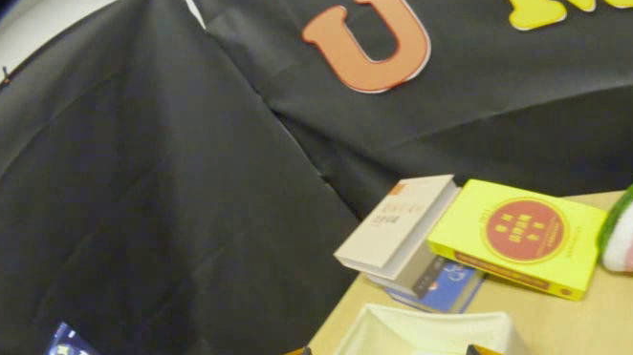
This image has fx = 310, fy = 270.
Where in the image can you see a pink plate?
This image doesn't seem to have a pink plate in it.
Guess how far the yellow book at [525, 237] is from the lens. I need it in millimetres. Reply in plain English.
In camera coordinates, the yellow book at [525, 237] has a depth of 377 mm.
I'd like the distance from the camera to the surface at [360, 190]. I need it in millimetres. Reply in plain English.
The surface at [360, 190] sits 1026 mm from the camera.
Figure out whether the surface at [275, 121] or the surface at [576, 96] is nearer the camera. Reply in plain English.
In the depth comparison of the surface at [576, 96] and the surface at [275, 121], the closer one is the surface at [576, 96].
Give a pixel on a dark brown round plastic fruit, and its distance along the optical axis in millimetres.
This photo doesn't show any dark brown round plastic fruit.
